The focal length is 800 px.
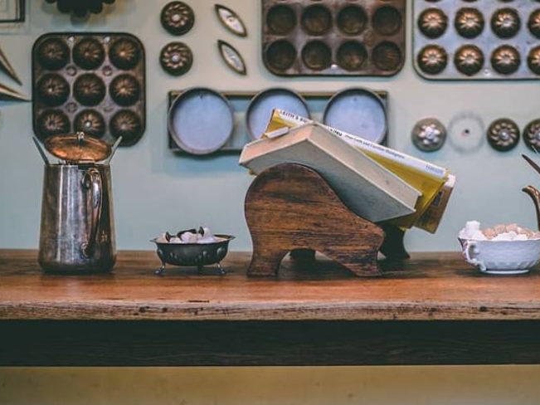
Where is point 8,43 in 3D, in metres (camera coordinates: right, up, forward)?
(-1.07, 0.65, 3.37)

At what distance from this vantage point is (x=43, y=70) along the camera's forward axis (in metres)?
3.33

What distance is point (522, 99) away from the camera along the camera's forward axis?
3172mm

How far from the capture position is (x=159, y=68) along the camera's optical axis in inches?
130

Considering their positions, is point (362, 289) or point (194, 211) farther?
point (194, 211)

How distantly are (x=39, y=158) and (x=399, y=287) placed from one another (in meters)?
2.28

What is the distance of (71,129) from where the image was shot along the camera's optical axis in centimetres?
331

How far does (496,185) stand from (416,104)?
0.47m

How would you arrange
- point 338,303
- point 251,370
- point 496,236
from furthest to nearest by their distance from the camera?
point 251,370 > point 496,236 > point 338,303

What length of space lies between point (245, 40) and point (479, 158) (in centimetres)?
107

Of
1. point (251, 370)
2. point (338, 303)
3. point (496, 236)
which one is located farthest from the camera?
point (251, 370)

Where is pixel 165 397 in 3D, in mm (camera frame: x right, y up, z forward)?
(-289, -540, 2240)

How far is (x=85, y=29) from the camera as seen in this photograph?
3330 mm

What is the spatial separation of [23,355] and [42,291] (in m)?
0.11

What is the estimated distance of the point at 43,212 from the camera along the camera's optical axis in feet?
5.54

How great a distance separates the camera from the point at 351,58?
10.6 feet

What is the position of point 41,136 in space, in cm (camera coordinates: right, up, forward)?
(-92, 27, 332)

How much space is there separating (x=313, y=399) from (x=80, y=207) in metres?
0.92

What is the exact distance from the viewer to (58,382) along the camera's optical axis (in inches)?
89.4

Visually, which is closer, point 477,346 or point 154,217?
point 477,346

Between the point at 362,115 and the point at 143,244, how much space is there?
40.7 inches

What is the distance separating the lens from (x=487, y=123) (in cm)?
319
